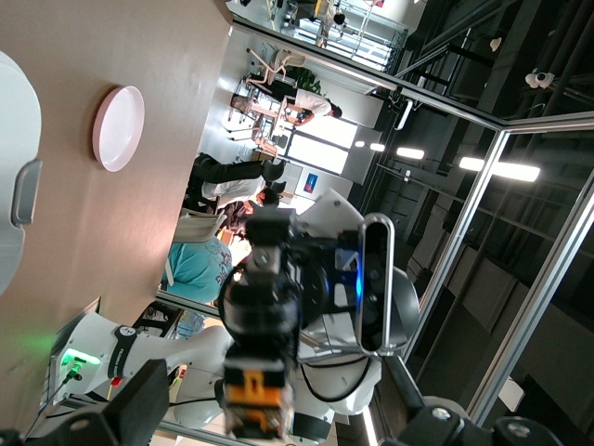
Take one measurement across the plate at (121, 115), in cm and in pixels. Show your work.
True size ≈ 17.4 cm
Edge pixels: (107, 169), (128, 86)
Size in the image = √((128 − 107)² + (169 − 86)²) = 86 px
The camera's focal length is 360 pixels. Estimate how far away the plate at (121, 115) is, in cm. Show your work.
Depth = focal length × true size / size in the image = 360 × 17.4 / 86 = 72.8 cm
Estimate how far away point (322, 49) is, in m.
1.333
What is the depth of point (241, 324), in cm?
20.1
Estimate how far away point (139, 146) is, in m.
0.885
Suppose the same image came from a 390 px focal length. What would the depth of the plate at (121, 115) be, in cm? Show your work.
Depth = focal length × true size / size in the image = 390 × 17.4 / 86 = 78.9 cm
